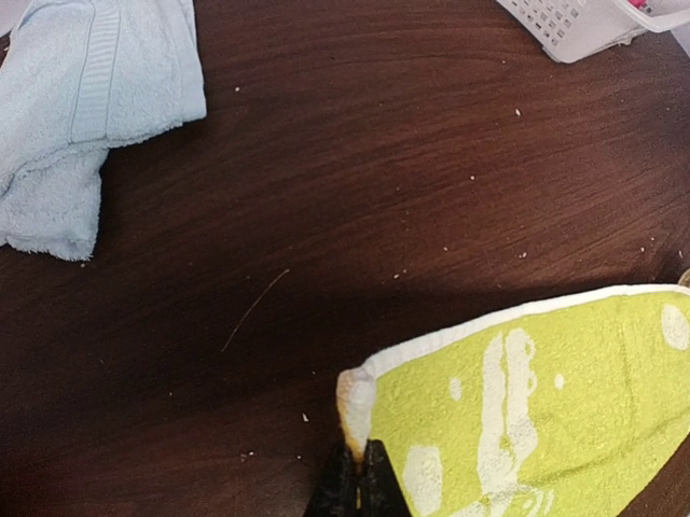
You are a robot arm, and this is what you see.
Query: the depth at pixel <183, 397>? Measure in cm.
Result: 16.5 cm
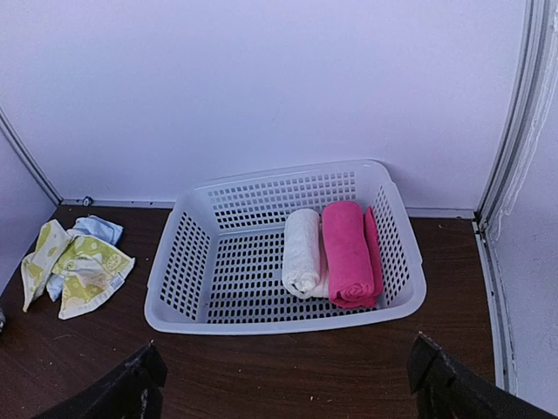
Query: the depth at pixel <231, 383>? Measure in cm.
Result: 35.3 cm
